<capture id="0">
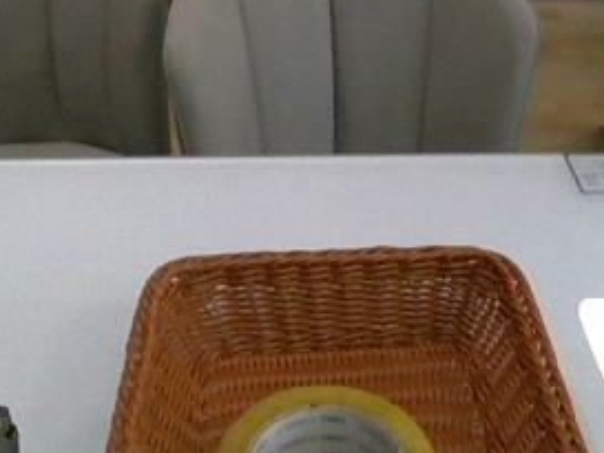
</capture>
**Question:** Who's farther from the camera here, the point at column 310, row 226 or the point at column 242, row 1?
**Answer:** the point at column 242, row 1

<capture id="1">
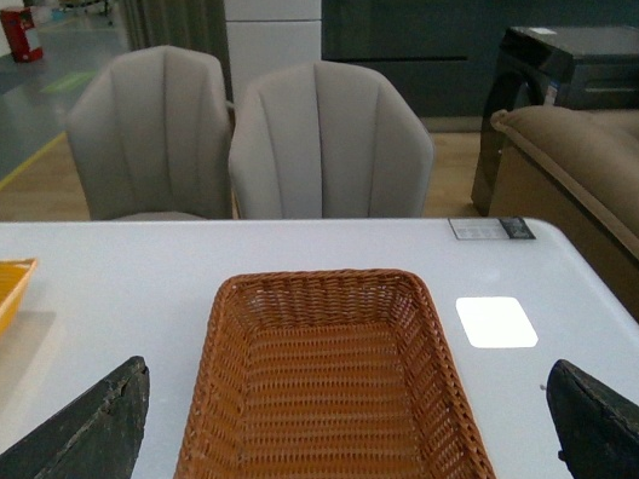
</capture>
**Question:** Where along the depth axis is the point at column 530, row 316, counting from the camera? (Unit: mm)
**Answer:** 640 millimeters

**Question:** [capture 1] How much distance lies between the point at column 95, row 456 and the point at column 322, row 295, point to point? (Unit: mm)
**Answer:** 503 millimeters

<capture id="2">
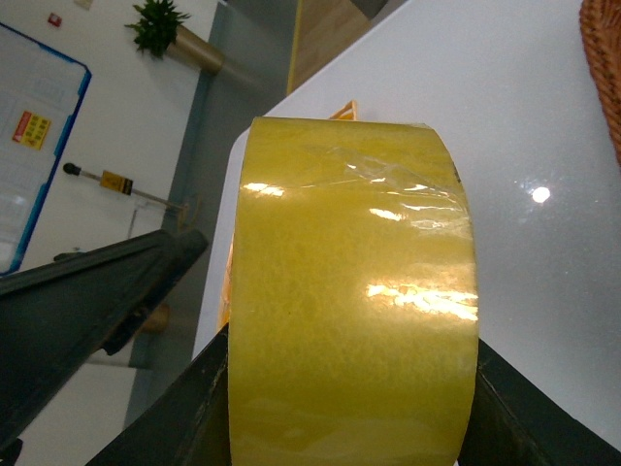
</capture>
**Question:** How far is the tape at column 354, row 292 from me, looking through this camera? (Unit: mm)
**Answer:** 70 millimeters

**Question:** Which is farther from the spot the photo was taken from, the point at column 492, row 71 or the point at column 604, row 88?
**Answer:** the point at column 492, row 71

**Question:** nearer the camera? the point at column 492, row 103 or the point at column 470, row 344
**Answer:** the point at column 470, row 344

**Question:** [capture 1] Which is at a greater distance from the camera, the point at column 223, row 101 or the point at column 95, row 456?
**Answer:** the point at column 223, row 101

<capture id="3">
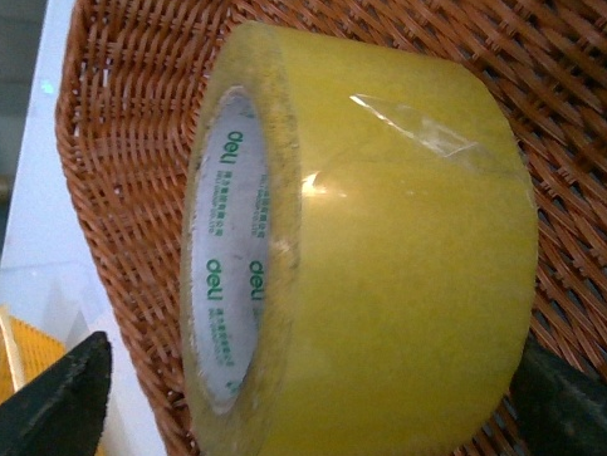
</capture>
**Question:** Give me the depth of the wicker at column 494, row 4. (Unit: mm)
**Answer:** 136 millimeters

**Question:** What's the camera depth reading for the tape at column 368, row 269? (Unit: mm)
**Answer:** 82 millimeters

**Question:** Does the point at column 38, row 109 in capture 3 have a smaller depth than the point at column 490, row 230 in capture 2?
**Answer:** no

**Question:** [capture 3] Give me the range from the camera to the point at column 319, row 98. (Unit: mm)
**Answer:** 89 millimeters

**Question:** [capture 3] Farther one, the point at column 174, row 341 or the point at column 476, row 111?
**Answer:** the point at column 174, row 341

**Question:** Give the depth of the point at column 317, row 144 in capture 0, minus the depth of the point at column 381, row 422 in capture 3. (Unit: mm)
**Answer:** 1028 millimeters

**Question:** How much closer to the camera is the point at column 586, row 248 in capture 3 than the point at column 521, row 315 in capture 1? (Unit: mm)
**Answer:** 511 millimeters

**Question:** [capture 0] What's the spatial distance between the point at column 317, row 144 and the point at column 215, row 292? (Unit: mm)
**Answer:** 566 millimeters

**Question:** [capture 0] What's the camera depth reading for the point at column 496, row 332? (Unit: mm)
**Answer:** 552 millimeters

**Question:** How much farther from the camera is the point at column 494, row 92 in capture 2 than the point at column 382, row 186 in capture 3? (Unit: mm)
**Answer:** 340 millimeters

